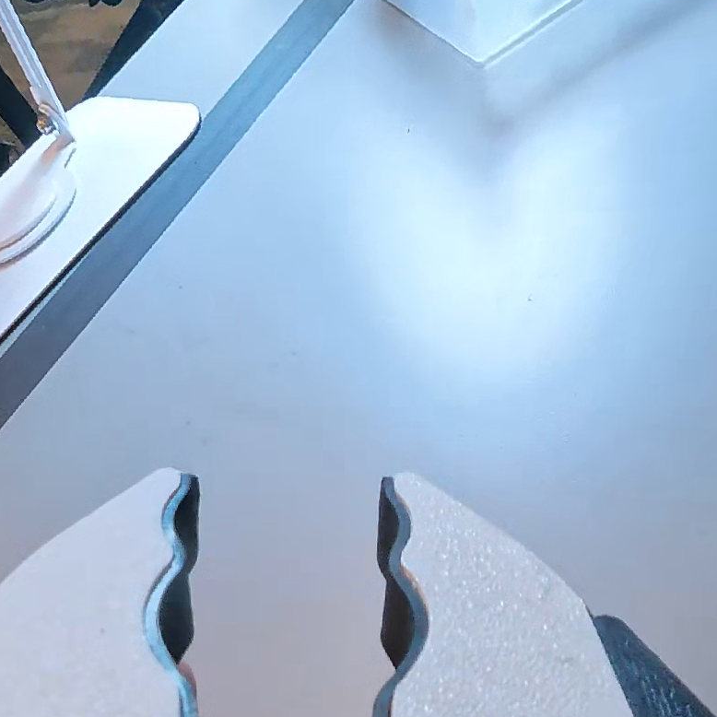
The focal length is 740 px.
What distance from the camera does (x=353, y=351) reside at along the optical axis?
29.4 cm

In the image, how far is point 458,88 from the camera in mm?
388

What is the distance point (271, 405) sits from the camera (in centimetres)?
29.1

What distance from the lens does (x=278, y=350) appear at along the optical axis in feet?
1.018

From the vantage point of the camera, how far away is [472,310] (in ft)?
0.931

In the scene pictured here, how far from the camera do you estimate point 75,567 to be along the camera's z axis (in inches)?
3.69

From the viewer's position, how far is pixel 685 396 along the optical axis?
227 mm

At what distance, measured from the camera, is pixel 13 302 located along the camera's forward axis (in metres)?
0.423

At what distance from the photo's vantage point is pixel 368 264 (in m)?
0.326
